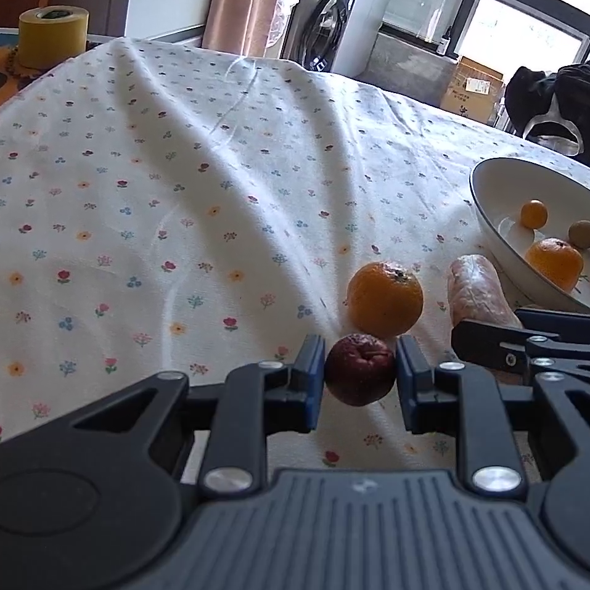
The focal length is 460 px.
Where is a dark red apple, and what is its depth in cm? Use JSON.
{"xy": [359, 375], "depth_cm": 12.7}
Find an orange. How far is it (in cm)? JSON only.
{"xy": [383, 291], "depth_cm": 22.0}
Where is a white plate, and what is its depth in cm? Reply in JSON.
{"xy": [502, 183], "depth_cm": 37.7}
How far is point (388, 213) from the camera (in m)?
0.335
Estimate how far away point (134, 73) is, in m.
0.371
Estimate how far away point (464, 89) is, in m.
2.422
